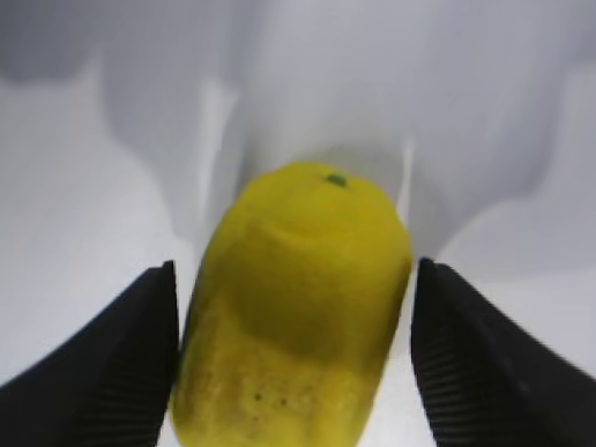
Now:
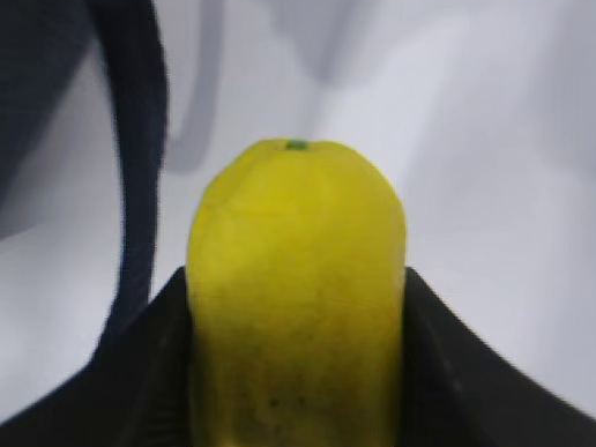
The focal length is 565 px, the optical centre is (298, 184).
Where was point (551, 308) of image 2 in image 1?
out of view
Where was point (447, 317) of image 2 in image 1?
on the gripper
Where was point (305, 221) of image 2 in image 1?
moved
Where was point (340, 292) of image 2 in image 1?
moved
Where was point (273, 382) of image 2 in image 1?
moved
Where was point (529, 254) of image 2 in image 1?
out of view
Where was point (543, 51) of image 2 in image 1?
out of view
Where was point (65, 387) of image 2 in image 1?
on the gripper
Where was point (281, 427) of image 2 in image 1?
moved
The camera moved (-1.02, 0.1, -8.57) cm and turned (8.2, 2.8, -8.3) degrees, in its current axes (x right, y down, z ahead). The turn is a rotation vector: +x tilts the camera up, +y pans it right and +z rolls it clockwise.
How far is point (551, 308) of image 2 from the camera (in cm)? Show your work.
Match in image 1: out of view, so can't triangulate
Estimated depth ≈ 21.8 cm
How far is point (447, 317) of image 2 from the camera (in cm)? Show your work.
Match in image 1: it moves with the camera, so can't triangulate
Estimated depth ≈ 9.4 cm
